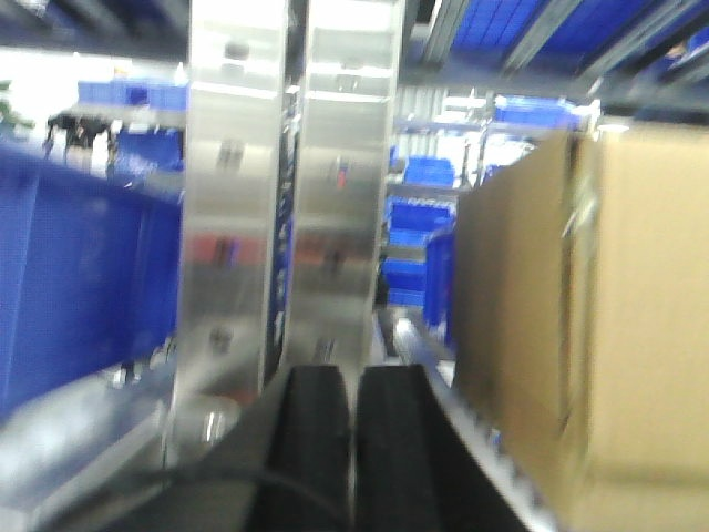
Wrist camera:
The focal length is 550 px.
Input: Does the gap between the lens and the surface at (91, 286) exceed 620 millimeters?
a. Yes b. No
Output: b.
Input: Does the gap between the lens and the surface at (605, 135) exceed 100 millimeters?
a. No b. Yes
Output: b.
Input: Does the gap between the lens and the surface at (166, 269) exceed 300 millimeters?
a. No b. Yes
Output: b.
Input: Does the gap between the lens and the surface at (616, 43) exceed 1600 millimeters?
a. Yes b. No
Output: b.
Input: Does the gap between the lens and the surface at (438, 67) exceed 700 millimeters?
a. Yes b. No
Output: a.
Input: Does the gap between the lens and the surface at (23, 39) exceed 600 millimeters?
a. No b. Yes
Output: b.
